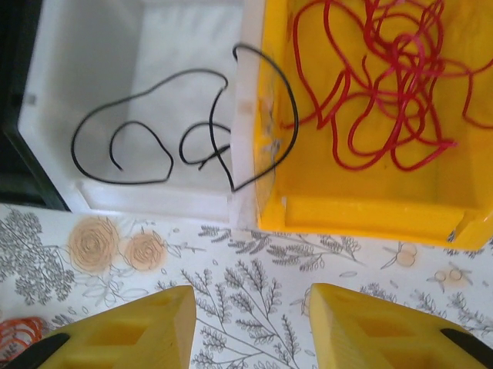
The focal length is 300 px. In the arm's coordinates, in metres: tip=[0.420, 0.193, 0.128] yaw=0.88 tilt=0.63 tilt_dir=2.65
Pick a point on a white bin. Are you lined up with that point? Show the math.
White bin: pixel (103, 50)
Where the gripper would land if it went straight down: (274, 267)
Gap right in the picture ≈ -0.104 m
Gap up in the picture ≈ 0.143 m
Picture right, in the arm's axes = (cos(yaw), sin(yaw)) = (cos(0.88), sin(0.88)) = (0.637, 0.771)
Picture up, in the arm's axes = (-sin(yaw), cos(yaw)) = (-0.771, 0.637)
Move = gap right * picture right + gap up * picture up = -0.104 * (0.637, 0.771) + 0.143 * (-0.771, 0.637) = (-0.177, 0.011) m
New position = tip + move = (0.420, 0.193) + (-0.177, 0.011) = (0.243, 0.204) m
Distance to move = sqrt((-0.177)^2 + 0.011^2) = 0.177 m
Lined up (within 0.02 m)? 0.177 >= 0.02, so no
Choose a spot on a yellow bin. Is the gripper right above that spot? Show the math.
Yellow bin: pixel (333, 207)
Where the gripper would land if it went straight down: (274, 267)
Gap right in the picture ≈ 0.035 m
Gap up in the picture ≈ 0.034 m
Picture right, in the arm's axes = (cos(yaw), sin(yaw)) = (cos(0.88), sin(0.88)) = (0.637, 0.771)
Picture up, in the arm's axes = (-sin(yaw), cos(yaw)) = (-0.771, 0.637)
Move = gap right * picture right + gap up * picture up = 0.035 * (0.637, 0.771) + 0.034 * (-0.771, 0.637) = (-0.004, 0.049) m
New position = tip + move = (0.420, 0.193) + (-0.004, 0.049) = (0.416, 0.242) m
Distance to move = sqrt((-0.004)^2 + 0.049^2) = 0.049 m
Lined up (within 0.02 m)? 0.049 >= 0.02, so no
